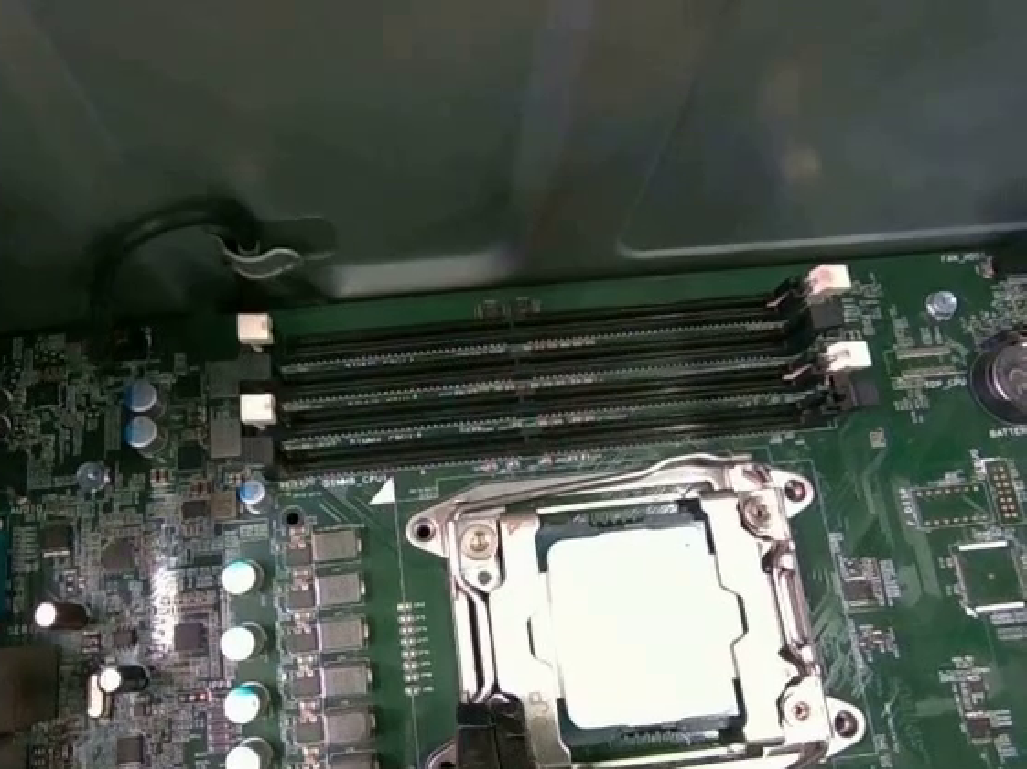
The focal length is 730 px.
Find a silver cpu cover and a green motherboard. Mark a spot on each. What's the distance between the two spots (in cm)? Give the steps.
Silver cpu cover: at (634, 603), depth ≈ 16.8 cm
Green motherboard: at (910, 539), depth ≈ 18.0 cm
Difference in the image plane ≈ 7.4 cm
Depth difference = 18.0 - 16.8 = 1.2 cm
Total distance = √(difference in the image plane² + depth difference²) = √(7.4² + 1.2²) = 7.5 cm
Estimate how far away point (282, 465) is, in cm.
17.2
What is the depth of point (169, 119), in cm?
12.8
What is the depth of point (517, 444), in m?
0.183
